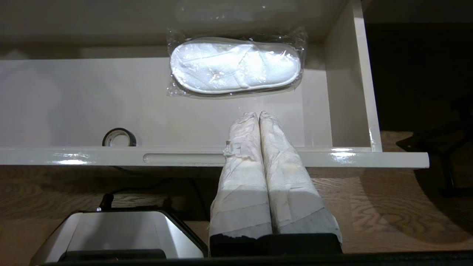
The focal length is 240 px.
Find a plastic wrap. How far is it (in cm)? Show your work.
Location: (227, 65)
Opposite edges: (169, 64), (304, 61)
Apparent size = √((304 - 169)² + (64 - 61)²) = 135 px
Actual size ≈ 28.5 cm
Depth = focal length · actual size / apparent size = 240 · 28.5 / 135 = 50.7 cm
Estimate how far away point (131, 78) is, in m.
0.534
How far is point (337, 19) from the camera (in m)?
0.461
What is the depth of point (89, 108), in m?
0.518
